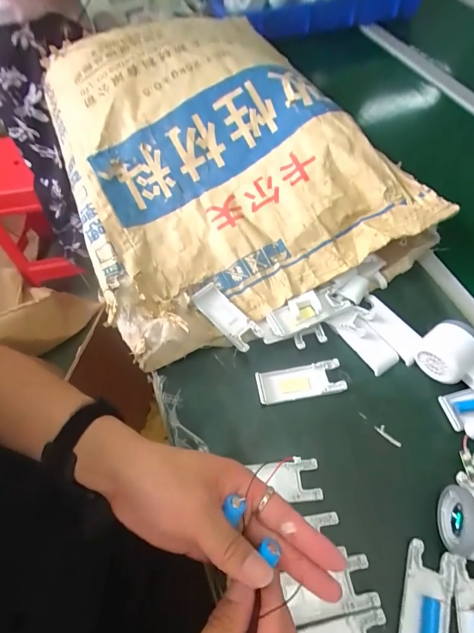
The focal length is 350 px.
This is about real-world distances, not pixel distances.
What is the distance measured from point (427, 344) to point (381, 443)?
0.432 ft

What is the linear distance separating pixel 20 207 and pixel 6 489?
1.25 meters

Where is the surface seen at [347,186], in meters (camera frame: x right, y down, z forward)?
(0.148, -0.174, 0.470)

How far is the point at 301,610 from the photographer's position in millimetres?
320

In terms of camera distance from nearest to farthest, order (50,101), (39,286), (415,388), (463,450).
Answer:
(463,450) → (415,388) → (50,101) → (39,286)

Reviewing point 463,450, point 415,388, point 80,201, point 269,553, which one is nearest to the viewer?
point 269,553

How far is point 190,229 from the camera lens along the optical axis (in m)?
0.55

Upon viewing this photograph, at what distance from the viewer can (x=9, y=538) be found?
0.27 metres

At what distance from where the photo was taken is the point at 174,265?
51.5cm

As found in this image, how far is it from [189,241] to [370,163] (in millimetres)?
276

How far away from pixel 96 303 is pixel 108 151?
3.346 ft

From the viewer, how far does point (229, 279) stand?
506 mm

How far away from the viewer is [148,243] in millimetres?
530

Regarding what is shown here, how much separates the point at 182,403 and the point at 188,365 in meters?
0.05

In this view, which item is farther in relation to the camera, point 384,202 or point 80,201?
point 80,201

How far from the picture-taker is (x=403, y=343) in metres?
0.44

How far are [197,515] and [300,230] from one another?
1.241 ft

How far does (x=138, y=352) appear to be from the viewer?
16.95 inches

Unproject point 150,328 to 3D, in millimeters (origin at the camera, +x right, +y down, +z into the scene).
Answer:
(-108, 14, 440)

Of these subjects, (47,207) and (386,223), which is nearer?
(386,223)

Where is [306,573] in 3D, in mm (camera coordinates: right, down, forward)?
(46, 171, 235)

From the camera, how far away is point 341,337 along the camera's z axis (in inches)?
18.08

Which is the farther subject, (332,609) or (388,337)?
(388,337)
